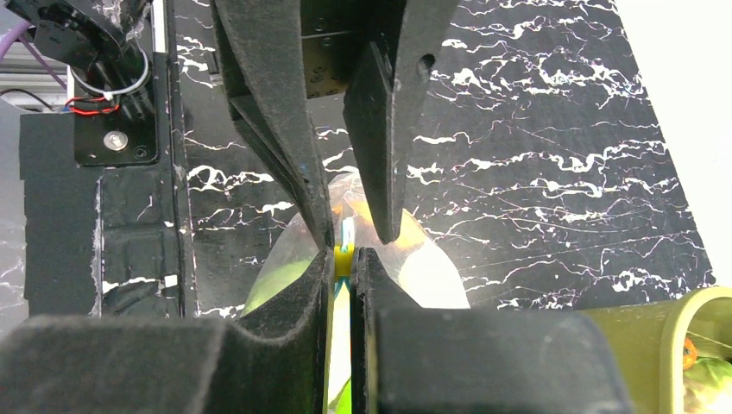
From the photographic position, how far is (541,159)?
1.669 ft

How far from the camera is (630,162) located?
55.7 centimetres

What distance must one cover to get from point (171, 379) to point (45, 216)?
0.40m

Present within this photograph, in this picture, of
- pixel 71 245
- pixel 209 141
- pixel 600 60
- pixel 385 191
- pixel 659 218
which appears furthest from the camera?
pixel 600 60

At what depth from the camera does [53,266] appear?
321 mm

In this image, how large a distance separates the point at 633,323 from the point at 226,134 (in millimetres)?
431

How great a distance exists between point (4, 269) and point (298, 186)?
32.7cm

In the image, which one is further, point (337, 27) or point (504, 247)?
point (504, 247)

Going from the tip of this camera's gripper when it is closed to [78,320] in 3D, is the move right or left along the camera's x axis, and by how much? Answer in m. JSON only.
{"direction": "left", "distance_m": 0.017}

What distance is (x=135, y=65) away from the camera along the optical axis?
0.35 m

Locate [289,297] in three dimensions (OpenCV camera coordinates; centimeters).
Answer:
(-1.8, 2.1, 9.0)

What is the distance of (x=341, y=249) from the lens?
144 mm

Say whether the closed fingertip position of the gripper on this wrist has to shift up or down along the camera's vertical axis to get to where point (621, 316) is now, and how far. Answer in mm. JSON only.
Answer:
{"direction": "down", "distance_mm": 84}

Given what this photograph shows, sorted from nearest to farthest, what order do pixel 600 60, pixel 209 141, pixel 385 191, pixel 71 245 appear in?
pixel 385 191, pixel 71 245, pixel 209 141, pixel 600 60

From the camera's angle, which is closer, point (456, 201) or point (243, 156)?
point (243, 156)

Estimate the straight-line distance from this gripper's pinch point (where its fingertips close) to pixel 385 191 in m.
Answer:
0.03

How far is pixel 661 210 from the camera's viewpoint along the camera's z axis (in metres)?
0.55

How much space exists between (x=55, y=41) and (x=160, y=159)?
124 mm

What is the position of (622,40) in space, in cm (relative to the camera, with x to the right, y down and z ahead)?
(43.4, -28.9, 62.6)

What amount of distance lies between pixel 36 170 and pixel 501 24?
23.48 inches

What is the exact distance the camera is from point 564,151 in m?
0.53

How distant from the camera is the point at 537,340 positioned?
0.106 ft

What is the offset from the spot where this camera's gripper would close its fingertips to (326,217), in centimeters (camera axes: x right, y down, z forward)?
(-0.8, -1.4, 0.2)

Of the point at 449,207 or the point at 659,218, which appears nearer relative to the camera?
the point at 449,207

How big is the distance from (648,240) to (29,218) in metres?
0.73

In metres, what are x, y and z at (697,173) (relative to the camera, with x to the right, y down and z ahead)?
(0.512, -0.057, 0.573)

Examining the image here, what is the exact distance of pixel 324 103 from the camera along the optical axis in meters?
0.43
